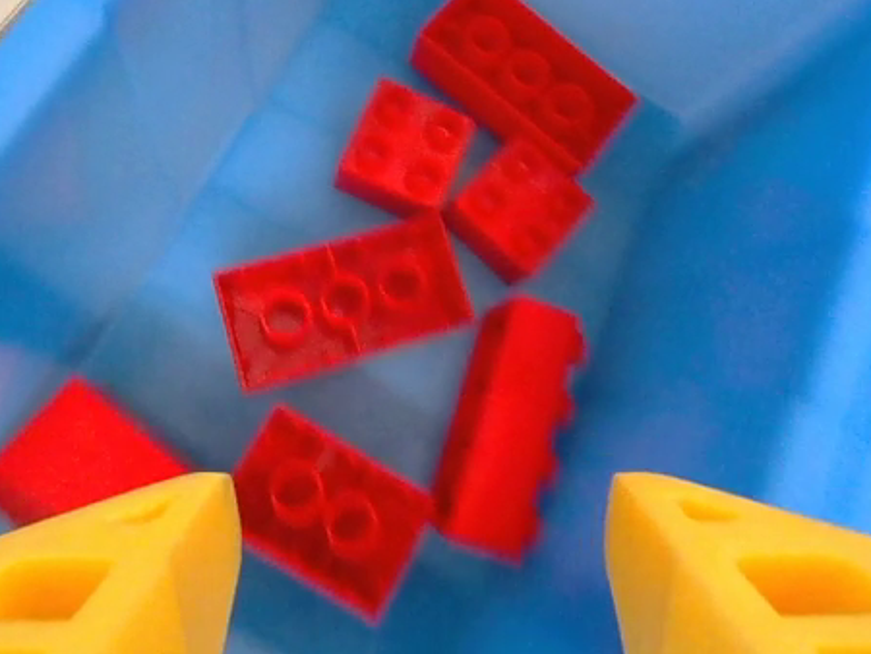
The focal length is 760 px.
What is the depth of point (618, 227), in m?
0.247
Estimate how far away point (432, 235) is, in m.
0.209
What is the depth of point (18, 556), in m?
0.069
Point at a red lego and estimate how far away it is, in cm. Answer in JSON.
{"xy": [326, 513], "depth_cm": 18.4}
